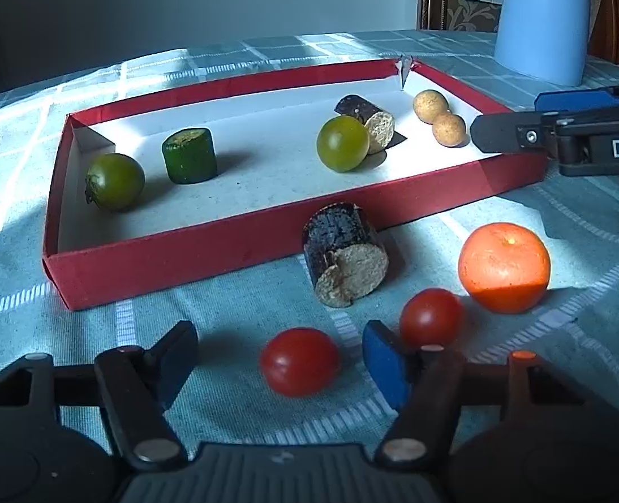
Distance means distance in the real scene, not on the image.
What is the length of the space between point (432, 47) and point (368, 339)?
59.6cm

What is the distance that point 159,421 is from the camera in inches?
2.73

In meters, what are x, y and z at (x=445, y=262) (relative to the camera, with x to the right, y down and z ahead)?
(0.071, 0.006, 0.212)

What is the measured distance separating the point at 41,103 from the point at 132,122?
0.674 ft

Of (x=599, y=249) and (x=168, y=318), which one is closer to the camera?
(x=168, y=318)

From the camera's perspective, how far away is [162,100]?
310mm

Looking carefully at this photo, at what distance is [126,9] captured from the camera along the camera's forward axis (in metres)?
0.935

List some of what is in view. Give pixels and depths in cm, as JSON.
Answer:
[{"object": "mandarin", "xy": [503, 267], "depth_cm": 17.0}, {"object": "red cherry tomato", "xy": [299, 361], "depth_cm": 14.3}, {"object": "dark cut cylinder", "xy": [344, 259], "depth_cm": 17.2}, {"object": "blue kettle", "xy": [542, 4], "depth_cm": 45.0}, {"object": "red tray", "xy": [207, 239], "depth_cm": 18.0}, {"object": "green cylinder", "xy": [189, 155], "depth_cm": 24.4}]

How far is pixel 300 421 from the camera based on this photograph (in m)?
0.142

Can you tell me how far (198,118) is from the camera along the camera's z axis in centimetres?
32.8

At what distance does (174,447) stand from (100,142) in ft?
0.997

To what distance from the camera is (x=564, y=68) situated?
19.26 inches

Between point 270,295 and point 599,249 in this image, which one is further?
point 599,249

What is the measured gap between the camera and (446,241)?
0.737 feet

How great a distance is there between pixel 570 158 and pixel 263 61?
15.92 inches

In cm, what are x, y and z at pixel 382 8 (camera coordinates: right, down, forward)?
(21.5, -67.5, 102.9)

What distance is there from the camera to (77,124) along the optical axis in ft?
0.936

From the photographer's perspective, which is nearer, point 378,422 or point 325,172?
point 378,422
